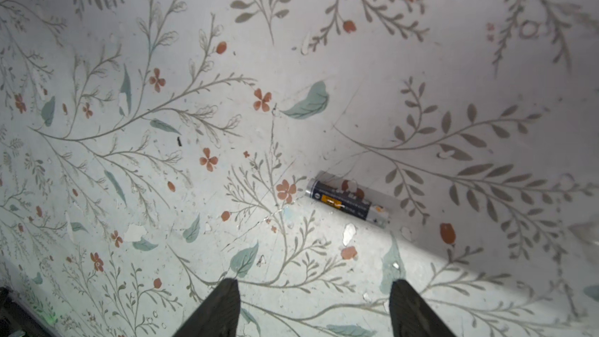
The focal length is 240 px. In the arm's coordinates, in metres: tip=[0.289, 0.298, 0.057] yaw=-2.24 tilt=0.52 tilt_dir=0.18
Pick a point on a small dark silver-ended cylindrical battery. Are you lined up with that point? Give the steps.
Small dark silver-ended cylindrical battery: at (347, 200)
Going straight down, the gripper lands at: (340, 246)
Offset right in the picture ≈ 0.006 m
Offset up in the picture ≈ 0.028 m
Picture right, in the arm's axes = (cos(yaw), sin(yaw)) = (cos(-2.24), sin(-2.24)) = (-0.620, -0.784)
Picture up, in the arm's axes = (-sin(yaw), cos(yaw)) = (0.784, -0.620)
Move = offset right * picture right + offset up * picture up = 0.006 * (-0.620, -0.784) + 0.028 * (0.784, -0.620) = (0.018, -0.022) m
Target = tip + move = (0.289, 0.298) + (0.018, -0.022) = (0.307, 0.276) m
Length of the move = sqrt(0.018^2 + (-0.022)^2) = 0.028 m
Lined up (within 0.02 m)? 0.028 >= 0.02, so no
